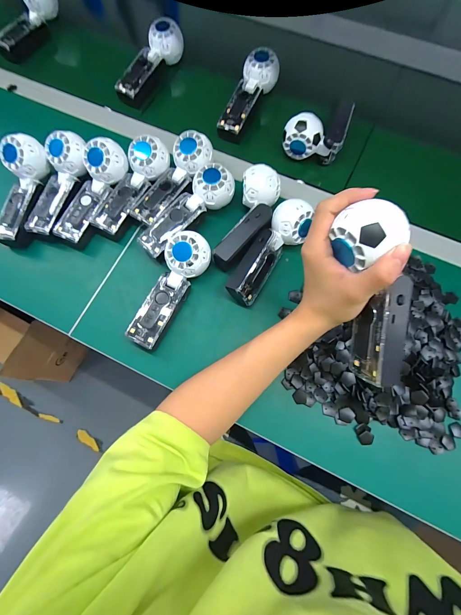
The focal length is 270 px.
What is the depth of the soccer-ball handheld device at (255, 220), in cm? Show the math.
Opposite edges: (267, 165), (225, 271)
Actual size ~ 16.7 cm
Size in pixels = sqrt((267 - 225)**2 + (271 - 165)**2) = 114 px
Depth = focal length * actual size / size in pixels = 270 * 16.7 / 114 = 39.6 cm
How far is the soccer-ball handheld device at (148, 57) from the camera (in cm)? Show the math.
Opposite edges: (176, 22), (126, 104)
Actual size ~ 18.1 cm
Size in pixels = sqrt((176 - 126)**2 + (104 - 22)**2) = 96 px
Depth = focal length * actual size / size in pixels = 270 * 18.1 / 96 = 50.9 cm
